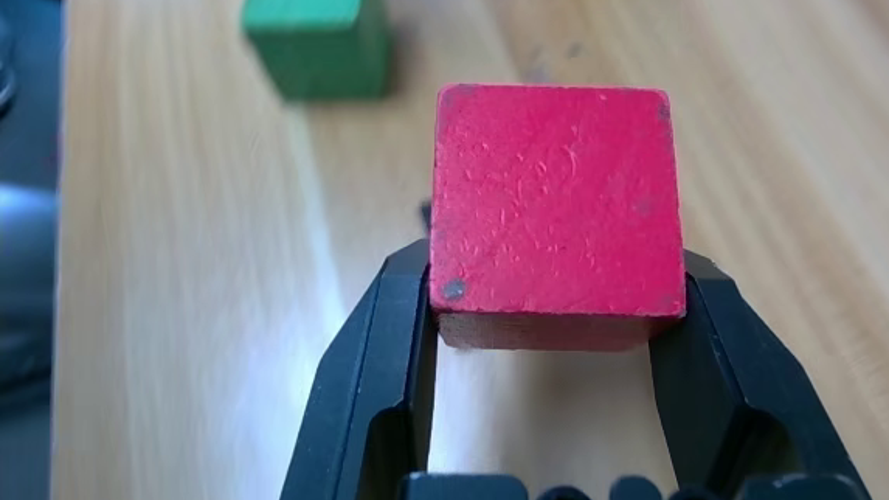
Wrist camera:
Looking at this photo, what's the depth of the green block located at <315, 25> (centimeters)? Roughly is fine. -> Its depth is about 21 cm.
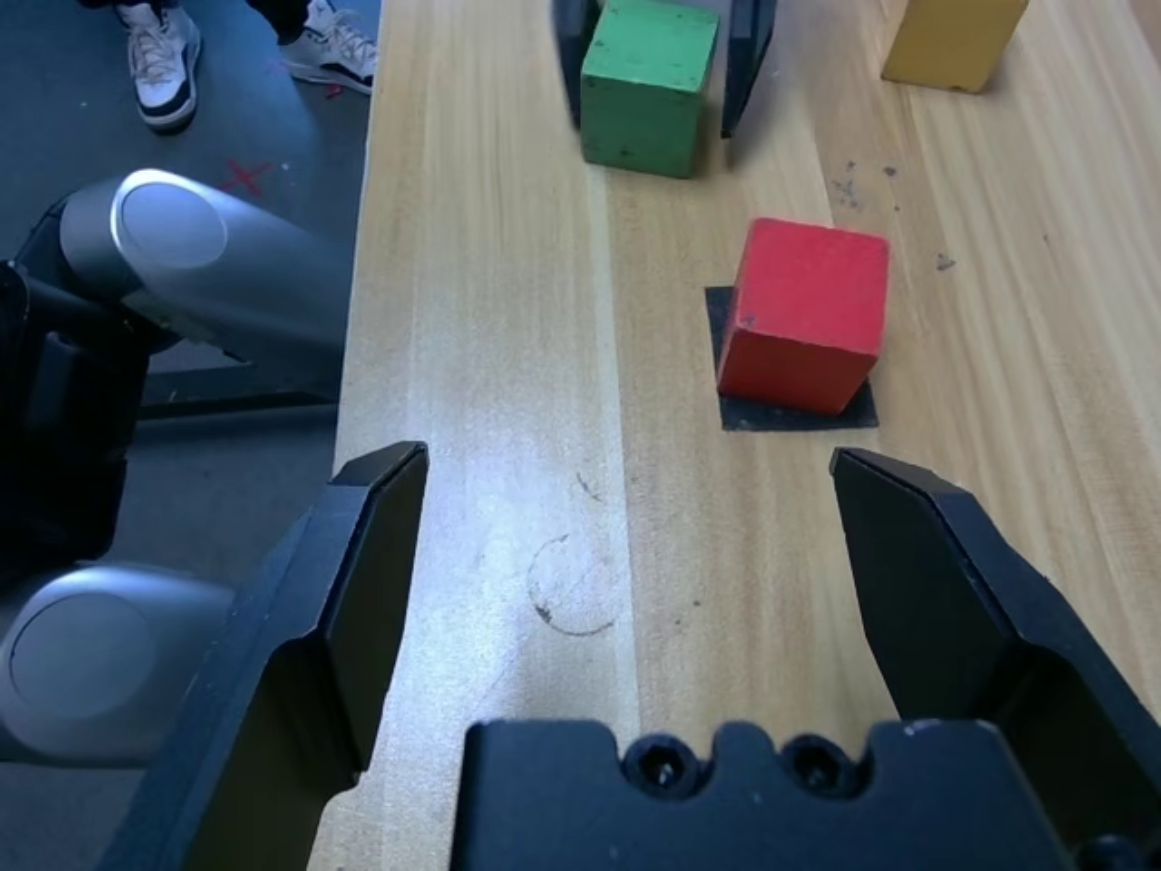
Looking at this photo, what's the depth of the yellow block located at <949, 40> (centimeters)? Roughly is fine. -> Its depth is about 27 cm.
